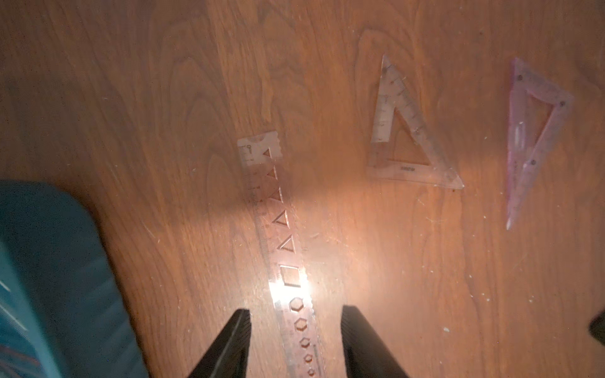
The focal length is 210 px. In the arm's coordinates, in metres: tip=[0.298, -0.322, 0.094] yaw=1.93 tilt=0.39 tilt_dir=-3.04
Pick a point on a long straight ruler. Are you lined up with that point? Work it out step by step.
Long straight ruler: pixel (281, 248)
Where the gripper would land: (288, 247)
Gap right in the picture: about -0.006 m
Gap up in the picture: about -0.001 m
Picture right, in the arm's axes = (cos(yaw), sin(yaw)) = (cos(1.93), sin(1.93)) = (-0.352, 0.936)
Picture up, in the arm's axes = (-sin(yaw), cos(yaw)) = (-0.936, -0.352)
Move = gap right * picture right + gap up * picture up = -0.006 * (-0.352, 0.936) + (-0.001) * (-0.936, -0.352) = (0.003, -0.005) m
Goal = tip + move = (0.298, -0.322) + (0.003, -0.005) = (0.301, -0.327) m
Length of the move = sqrt(0.003^2 + (-0.005)^2) = 0.006 m
Lined up (within 0.02 m)? 0.006 < 0.02, so yes
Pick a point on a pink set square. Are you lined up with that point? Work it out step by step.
Pink set square: pixel (517, 131)
Where the gripper would land: (288, 247)
Gap right in the picture: about 0.193 m
Gap up in the picture: about 0.090 m
Picture right, in the arm's axes = (cos(yaw), sin(yaw)) = (cos(1.93), sin(1.93)) = (-0.352, 0.936)
Picture up, in the arm's axes = (-sin(yaw), cos(yaw)) = (-0.936, -0.352)
Move = gap right * picture right + gap up * picture up = 0.193 * (-0.352, 0.936) + 0.090 * (-0.936, -0.352) = (-0.152, 0.149) m
Goal = tip + move = (0.298, -0.322) + (-0.152, 0.149) = (0.146, -0.173) m
Length of the move = sqrt((-0.152)^2 + 0.149^2) = 0.213 m
Lined up (within 0.02 m)? 0.213 >= 0.02, so no
